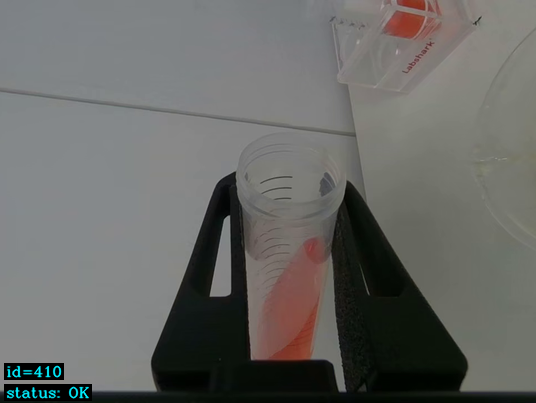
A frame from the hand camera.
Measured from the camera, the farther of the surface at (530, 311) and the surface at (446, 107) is the surface at (446, 107).
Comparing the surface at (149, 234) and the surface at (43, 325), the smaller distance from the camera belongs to the surface at (43, 325).
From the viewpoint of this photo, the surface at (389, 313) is 74 mm away.
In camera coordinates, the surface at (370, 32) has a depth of 281 mm.
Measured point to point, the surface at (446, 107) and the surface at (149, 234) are 284 mm apart.
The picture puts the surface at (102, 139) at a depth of 352 mm.
